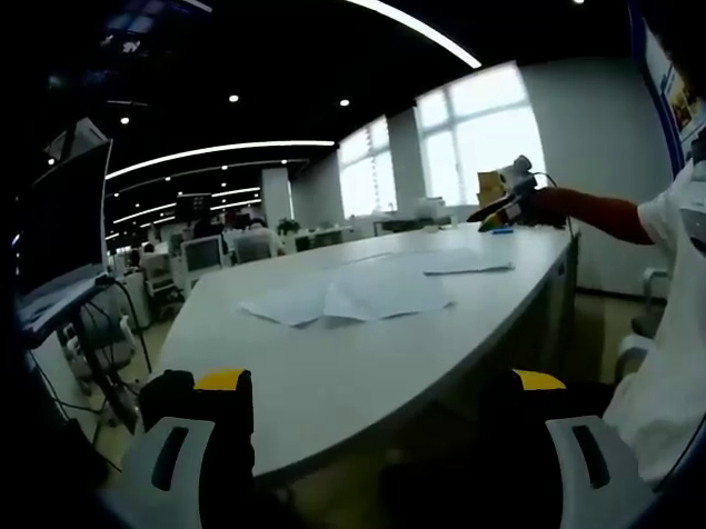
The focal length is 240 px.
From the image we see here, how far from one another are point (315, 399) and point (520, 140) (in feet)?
9.458

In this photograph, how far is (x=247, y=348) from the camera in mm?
279

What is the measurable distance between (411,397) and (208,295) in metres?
0.638

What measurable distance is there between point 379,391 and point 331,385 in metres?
0.047

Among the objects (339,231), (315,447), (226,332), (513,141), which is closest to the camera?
(315,447)

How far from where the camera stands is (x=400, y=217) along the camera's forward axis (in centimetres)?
363.0

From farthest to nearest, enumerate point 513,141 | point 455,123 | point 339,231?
point 339,231, point 455,123, point 513,141

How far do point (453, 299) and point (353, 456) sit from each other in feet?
0.938

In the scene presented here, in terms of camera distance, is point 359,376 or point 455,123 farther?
point 455,123

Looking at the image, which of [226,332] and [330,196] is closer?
[226,332]

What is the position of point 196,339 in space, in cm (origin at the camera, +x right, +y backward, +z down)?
(-26.3, -31.0, 12.2)

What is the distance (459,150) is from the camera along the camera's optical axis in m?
2.524

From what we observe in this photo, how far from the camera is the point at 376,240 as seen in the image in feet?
4.400

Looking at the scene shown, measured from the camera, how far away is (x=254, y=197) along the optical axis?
5.920m

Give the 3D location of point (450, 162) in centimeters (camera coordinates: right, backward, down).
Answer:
(126.8, -269.3, -135.5)

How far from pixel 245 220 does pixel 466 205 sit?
16.815 feet

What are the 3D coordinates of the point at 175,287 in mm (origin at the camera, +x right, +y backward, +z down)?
(-2873, -2939, 357)

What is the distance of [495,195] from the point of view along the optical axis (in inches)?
59.52

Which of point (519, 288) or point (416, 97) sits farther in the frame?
point (416, 97)

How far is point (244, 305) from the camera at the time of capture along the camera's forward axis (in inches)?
18.10

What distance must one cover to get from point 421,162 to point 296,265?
291.0cm

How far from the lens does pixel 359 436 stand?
137 mm

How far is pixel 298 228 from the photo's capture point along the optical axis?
3921 millimetres
